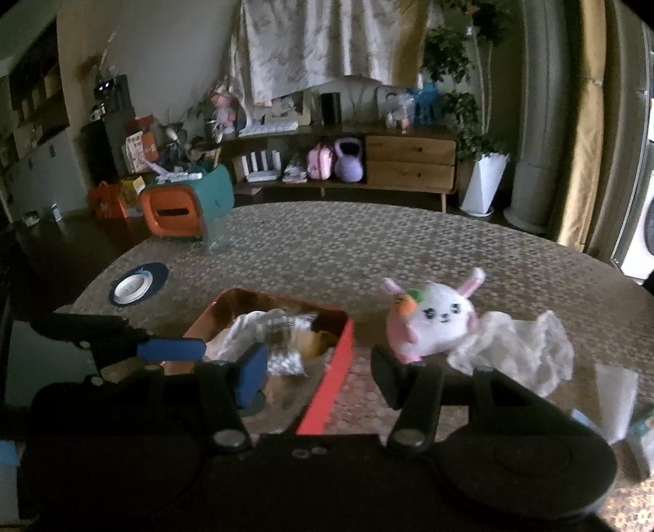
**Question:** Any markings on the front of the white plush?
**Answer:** It has a simple face with dark eyes.

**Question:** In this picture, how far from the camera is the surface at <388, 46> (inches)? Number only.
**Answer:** 51.9

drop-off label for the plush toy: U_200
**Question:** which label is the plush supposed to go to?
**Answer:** U_200

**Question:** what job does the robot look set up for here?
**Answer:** Probably tabletop pick and place

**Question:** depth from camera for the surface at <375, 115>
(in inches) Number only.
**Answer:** 66.3

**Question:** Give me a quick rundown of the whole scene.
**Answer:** A wide-angle indoor view looks over a big rounded table with a plush toy, crumpled plastic and an open bin on it. Dark gripper hardware fills the bottom of the frame. Behind the table there's a low wooden cabinet with assorted items, a tall potted plant and a gold curtain.

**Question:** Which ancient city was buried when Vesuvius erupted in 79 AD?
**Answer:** Pompeii was buried by that eruption, along with nearby Herculaneum.

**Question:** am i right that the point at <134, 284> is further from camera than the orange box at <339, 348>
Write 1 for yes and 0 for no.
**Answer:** 1

